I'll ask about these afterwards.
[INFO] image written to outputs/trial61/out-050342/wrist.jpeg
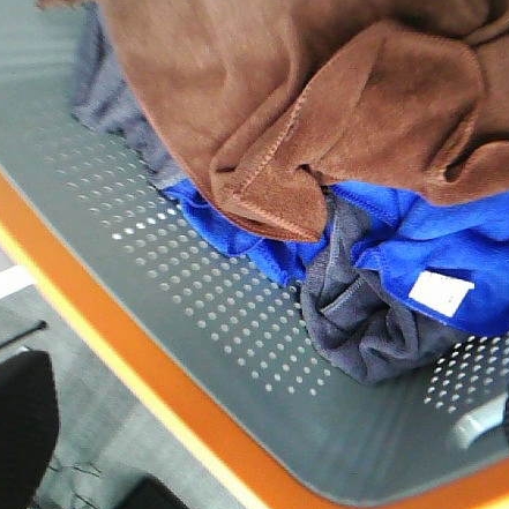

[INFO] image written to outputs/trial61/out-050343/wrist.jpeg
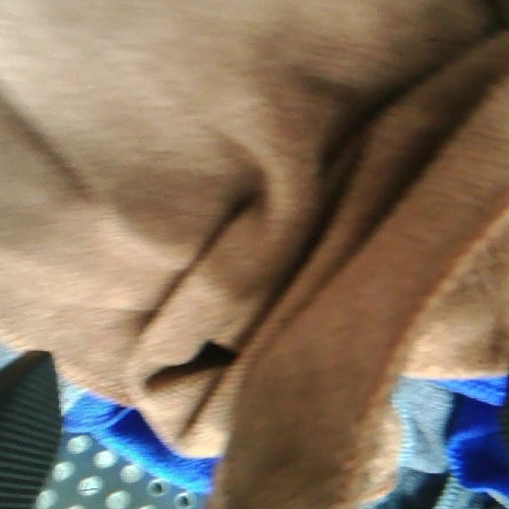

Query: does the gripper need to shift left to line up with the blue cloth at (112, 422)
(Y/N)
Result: Y
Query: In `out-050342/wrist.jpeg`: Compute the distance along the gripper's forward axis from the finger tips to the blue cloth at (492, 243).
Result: approx. 0.181 m
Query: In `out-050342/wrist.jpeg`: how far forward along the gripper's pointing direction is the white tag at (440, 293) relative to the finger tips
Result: approx. 0.187 m
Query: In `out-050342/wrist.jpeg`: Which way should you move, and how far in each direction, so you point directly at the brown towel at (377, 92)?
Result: 0.050 m to the right and 0.041 m up
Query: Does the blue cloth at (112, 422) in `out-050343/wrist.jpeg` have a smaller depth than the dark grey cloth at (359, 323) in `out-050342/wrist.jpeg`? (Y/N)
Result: Y
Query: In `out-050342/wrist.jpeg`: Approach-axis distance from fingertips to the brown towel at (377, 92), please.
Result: approx. 0.187 m
